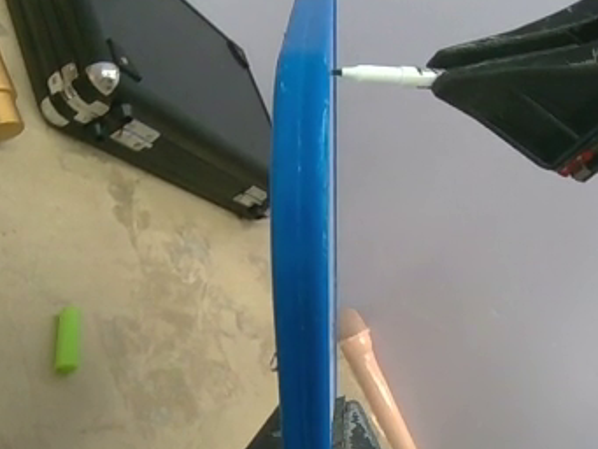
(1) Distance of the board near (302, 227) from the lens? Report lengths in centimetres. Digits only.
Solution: 7
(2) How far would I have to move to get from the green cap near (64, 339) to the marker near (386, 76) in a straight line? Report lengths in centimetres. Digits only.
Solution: 23
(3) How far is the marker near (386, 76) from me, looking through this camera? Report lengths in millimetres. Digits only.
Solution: 332
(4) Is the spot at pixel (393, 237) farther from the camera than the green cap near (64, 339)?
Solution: Yes
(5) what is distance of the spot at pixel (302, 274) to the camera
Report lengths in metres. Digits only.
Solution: 0.07
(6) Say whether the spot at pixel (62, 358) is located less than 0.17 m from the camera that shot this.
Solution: No
